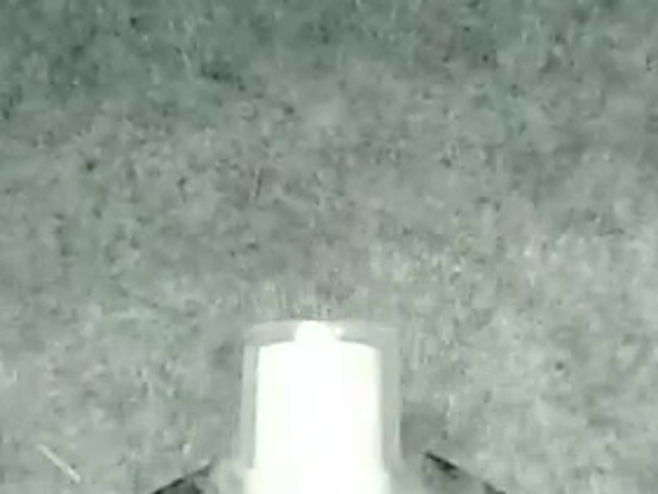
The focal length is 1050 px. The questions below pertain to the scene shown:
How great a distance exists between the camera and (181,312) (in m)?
0.157

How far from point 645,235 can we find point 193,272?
0.067 m

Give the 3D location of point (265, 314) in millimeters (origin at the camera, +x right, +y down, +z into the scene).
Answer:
(-9, 10, 157)

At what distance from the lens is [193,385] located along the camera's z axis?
0.156m

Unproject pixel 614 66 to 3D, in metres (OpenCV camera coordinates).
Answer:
(0.042, -0.026, 0.162)

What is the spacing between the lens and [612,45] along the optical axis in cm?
16.2

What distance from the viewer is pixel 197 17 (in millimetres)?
161

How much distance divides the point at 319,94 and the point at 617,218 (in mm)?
48

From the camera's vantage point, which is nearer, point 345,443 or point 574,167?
point 345,443

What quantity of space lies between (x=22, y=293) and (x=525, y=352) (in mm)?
76

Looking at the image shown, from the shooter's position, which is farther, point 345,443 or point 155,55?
point 155,55

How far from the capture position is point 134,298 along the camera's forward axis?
15.7cm

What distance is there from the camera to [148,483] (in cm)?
15.5

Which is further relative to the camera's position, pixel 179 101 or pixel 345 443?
pixel 179 101

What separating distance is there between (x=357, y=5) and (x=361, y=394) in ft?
0.224

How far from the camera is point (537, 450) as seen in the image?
0.157 metres

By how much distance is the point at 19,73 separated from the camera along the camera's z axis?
0.524 ft

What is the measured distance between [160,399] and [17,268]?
29 mm

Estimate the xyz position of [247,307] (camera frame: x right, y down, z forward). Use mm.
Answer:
(-12, 9, 157)

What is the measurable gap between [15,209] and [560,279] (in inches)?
3.24

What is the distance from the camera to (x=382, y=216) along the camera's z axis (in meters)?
0.159
